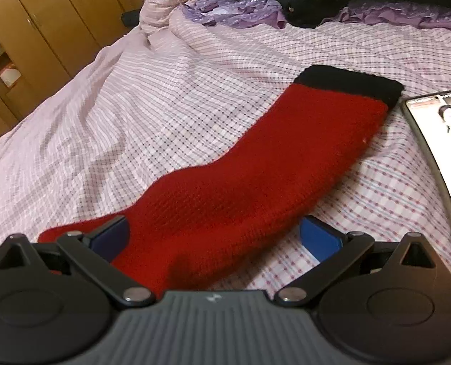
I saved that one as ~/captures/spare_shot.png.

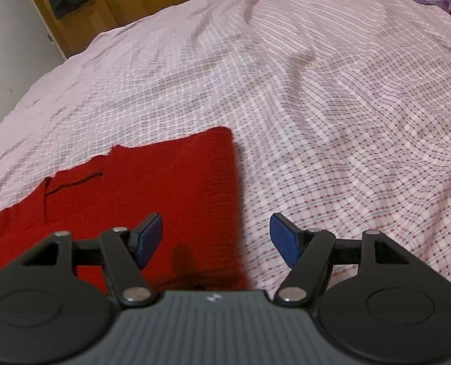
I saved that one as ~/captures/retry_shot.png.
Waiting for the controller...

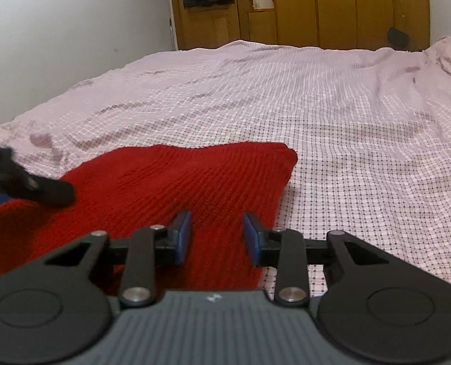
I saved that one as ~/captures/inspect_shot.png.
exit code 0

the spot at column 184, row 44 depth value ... 326.8 cm
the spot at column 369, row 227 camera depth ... 22.0 cm
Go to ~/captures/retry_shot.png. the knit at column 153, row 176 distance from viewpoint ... 25.2 cm
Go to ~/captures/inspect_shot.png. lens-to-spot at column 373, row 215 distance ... 23.2 cm
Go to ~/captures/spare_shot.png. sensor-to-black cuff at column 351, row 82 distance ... 20.9 cm
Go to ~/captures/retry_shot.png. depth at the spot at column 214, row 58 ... 40.9 cm
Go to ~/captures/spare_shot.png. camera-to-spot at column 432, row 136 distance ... 15.3 cm
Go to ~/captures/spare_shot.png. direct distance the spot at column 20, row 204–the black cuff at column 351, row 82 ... 51.3 cm
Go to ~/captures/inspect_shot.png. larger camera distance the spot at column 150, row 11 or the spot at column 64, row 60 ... the spot at column 150, row 11
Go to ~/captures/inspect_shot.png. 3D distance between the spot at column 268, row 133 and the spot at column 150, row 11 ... 315.0 cm
